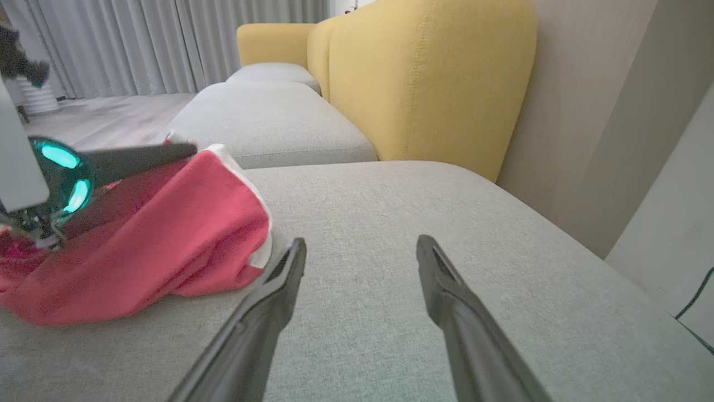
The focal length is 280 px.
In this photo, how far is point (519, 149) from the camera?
2.260ft

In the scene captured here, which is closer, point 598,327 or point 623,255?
point 598,327

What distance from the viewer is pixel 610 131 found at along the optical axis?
51.0cm

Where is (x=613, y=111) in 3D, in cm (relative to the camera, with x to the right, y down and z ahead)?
(47.1, -20.7, 48.6)

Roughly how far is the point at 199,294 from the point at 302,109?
0.76 metres

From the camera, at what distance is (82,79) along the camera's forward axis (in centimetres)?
283.0

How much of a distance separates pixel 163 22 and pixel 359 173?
3.71m

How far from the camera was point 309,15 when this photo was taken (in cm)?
306.6

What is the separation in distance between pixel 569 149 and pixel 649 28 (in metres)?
0.23

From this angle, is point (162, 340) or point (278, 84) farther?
point (278, 84)

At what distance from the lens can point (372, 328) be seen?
0.20 m

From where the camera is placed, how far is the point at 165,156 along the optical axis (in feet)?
0.71

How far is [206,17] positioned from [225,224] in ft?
12.31

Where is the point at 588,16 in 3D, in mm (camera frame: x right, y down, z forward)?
(435, -389, 488)

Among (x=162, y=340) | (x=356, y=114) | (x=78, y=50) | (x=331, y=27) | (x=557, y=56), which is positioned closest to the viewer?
(x=162, y=340)

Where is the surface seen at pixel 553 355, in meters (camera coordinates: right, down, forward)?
(0.144, 0.097, 0.197)

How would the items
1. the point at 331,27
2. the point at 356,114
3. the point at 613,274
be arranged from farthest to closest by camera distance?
the point at 331,27 > the point at 356,114 > the point at 613,274

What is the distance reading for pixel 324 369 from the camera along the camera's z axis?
0.18 metres

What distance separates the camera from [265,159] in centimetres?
62.2

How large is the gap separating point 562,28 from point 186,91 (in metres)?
3.74

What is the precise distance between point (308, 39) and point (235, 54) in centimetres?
126.6

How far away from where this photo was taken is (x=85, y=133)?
1851 millimetres
